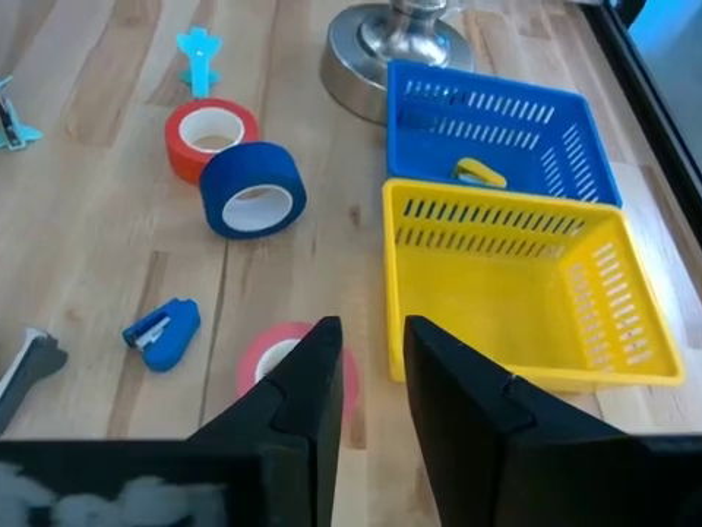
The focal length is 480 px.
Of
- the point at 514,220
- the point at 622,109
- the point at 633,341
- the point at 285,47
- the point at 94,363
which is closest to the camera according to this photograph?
the point at 94,363

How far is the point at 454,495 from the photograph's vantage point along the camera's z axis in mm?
84

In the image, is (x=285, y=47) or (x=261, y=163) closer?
(x=261, y=163)

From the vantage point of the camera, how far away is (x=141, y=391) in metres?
0.243

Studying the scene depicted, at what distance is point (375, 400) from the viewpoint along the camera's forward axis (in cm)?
26.4

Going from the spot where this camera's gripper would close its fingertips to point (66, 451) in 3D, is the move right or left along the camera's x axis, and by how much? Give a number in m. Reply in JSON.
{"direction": "left", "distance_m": 0.029}

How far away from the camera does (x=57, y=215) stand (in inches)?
11.35

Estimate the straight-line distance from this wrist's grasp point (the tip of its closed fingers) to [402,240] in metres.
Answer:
0.207

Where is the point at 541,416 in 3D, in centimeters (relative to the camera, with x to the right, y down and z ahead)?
(2.6, 2.1, 6.6)

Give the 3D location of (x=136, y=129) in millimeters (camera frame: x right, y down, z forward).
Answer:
(-154, -96, 338)

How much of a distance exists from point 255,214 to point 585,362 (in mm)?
225

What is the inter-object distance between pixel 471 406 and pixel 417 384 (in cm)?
3.0

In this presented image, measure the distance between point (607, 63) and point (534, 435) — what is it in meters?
0.563

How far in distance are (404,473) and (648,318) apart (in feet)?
0.522

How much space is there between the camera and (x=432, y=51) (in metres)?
0.391

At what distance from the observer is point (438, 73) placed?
0.350 meters

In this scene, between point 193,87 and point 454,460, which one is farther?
point 193,87

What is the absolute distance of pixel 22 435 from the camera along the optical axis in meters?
0.222

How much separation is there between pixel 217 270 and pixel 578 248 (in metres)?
0.235

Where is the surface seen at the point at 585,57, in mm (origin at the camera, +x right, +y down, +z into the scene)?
(248, -217, 506)

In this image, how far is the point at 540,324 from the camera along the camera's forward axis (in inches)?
12.20

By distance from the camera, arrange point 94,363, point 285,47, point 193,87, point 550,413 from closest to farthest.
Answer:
point 550,413, point 94,363, point 193,87, point 285,47

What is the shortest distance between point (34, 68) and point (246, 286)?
24.9 cm

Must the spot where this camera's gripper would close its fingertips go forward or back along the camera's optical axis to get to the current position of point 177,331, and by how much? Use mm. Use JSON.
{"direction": "forward", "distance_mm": 138}

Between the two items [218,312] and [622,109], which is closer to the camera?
[218,312]

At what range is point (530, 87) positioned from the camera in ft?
1.167

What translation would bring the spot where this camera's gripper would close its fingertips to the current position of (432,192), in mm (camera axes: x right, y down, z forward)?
(40, -60, 172)
